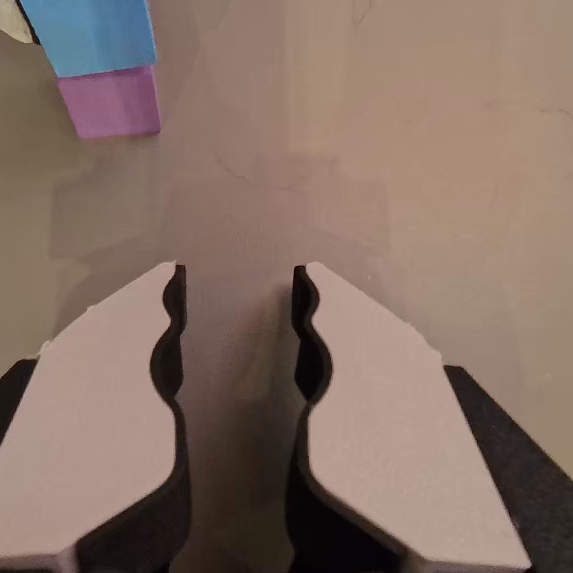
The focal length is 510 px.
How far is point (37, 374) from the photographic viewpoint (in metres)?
0.084

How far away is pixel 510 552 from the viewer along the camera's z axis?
0.065 m

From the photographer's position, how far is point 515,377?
0.155 metres

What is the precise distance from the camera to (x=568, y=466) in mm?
150

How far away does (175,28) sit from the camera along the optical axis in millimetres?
168

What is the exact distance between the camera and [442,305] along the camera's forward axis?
157 millimetres

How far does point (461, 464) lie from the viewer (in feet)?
0.249
